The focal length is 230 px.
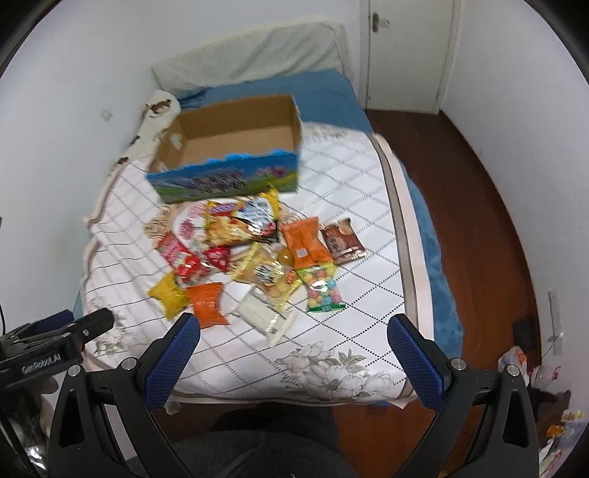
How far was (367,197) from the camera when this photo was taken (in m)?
0.471

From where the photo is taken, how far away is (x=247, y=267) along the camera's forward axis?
1.469ft

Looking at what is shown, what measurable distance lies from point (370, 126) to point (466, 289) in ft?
3.562

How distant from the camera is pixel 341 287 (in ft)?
1.365

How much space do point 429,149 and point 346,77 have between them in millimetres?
881

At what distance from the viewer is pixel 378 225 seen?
446 millimetres

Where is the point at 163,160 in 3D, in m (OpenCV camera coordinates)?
(-0.343, -0.211, 0.504)

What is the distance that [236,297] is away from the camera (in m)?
0.428

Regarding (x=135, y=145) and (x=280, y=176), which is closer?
(x=280, y=176)

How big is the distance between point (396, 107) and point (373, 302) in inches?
83.59

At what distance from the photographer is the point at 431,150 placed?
152.8cm

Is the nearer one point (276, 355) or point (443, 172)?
point (276, 355)

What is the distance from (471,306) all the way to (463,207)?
693mm

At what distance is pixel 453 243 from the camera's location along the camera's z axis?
3.815ft

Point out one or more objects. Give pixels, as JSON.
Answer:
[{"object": "white door", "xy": [405, 48]}]

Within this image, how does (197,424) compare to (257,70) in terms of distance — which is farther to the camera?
(257,70)

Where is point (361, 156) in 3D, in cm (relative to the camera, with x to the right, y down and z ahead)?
(16.6, -20.7, 52.6)

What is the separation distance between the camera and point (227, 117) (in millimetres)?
542
